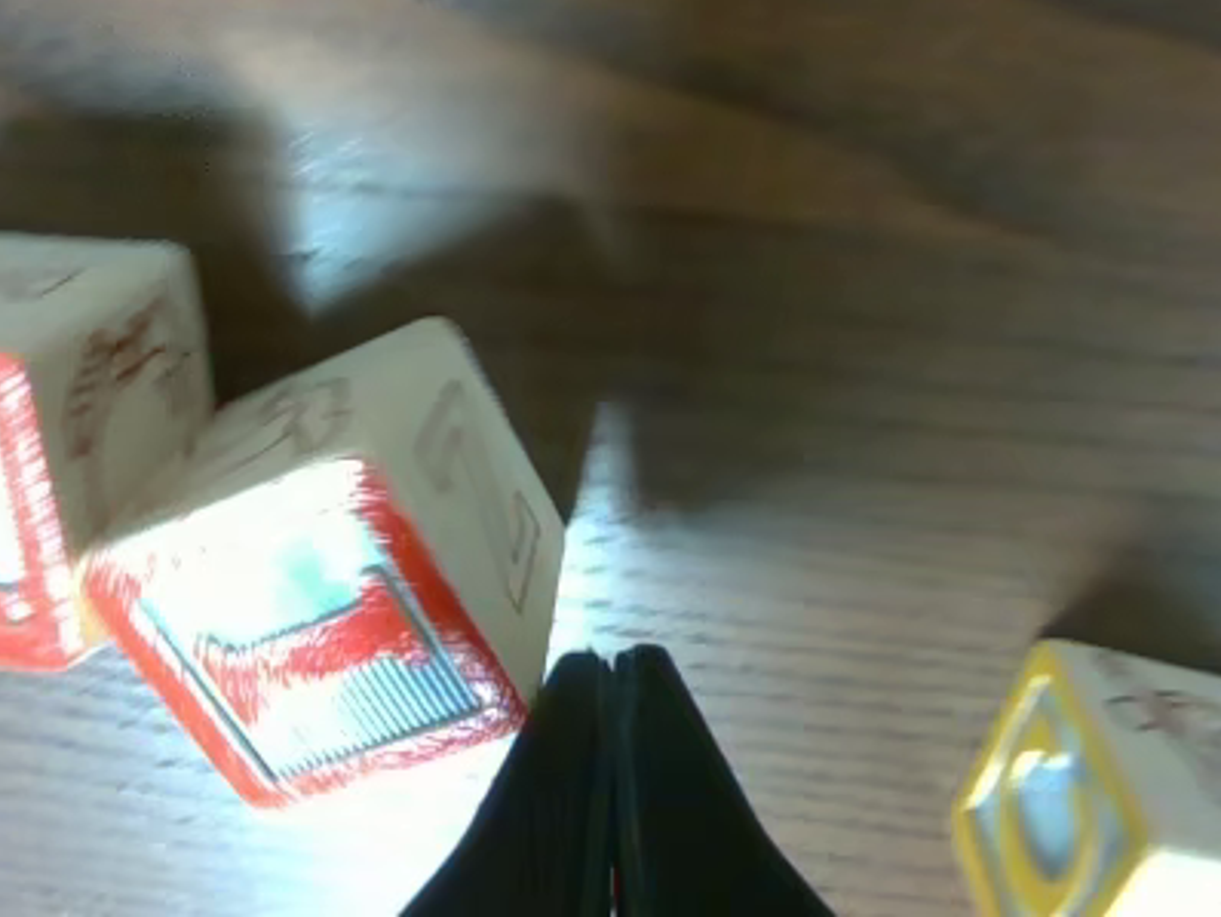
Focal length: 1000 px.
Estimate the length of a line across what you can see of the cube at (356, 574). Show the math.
Real span ≈ 4.0 cm
Endpoints: (147, 679), (537, 485)
Apparent span = √((537 − 147)² + (679 − 485)²) = 436 px
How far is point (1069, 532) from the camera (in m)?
0.109
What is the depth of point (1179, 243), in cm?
9.6
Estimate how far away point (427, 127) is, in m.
0.097
